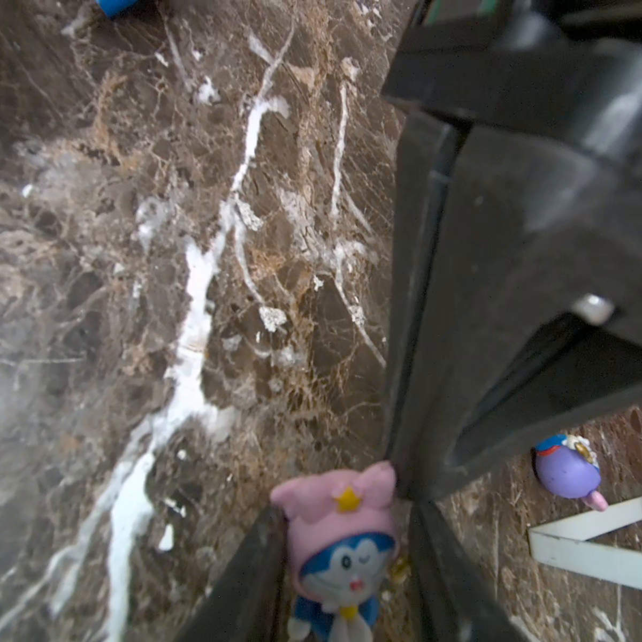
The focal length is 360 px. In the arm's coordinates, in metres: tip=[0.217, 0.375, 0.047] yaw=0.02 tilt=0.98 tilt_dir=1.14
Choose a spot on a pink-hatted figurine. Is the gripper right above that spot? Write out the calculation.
Pink-hatted figurine: pixel (342, 531)
Where the gripper would land: (351, 522)
Error right in the picture ≈ -0.008 m
Error up in the picture ≈ -0.001 m
Picture right, in the arm's axes = (cos(yaw), sin(yaw)) = (cos(0.02), sin(0.02)) = (1.000, 0.020)
Picture up, in the arm's axes = (-sin(yaw), cos(yaw)) = (-0.020, 1.000)
Move = error right · picture right + error up · picture up = -0.008 · (1.000, 0.020) + (-0.001) · (-0.020, 1.000) = (-0.008, -0.001) m
Target = tip + move = (0.217, 0.375) + (-0.008, -0.001) = (0.209, 0.374) m
Distance to move = √((-0.008)² + (-0.001)²) = 0.008 m
Lined up (within 0.02 m)? 0.008 < 0.02, so yes
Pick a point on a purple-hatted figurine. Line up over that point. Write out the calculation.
Purple-hatted figurine: pixel (566, 460)
Where the gripper would land: (351, 522)
Error right in the picture ≈ 0.130 m
Error up in the picture ≈ 0.017 m
Picture right, in the arm's axes = (cos(yaw), sin(yaw)) = (cos(0.02), sin(0.02)) = (1.000, 0.020)
Picture up, in the arm's axes = (-sin(yaw), cos(yaw)) = (-0.020, 1.000)
Move = error right · picture right + error up · picture up = 0.130 · (1.000, 0.020) + 0.017 · (-0.020, 1.000) = (0.130, 0.020) m
Target = tip + move = (0.217, 0.375) + (0.130, 0.020) = (0.347, 0.395) m
Distance to move = √(0.130² + 0.020²) = 0.132 m
Lined up already (within 0.02 m)? 0.132 ≥ 0.02, so no
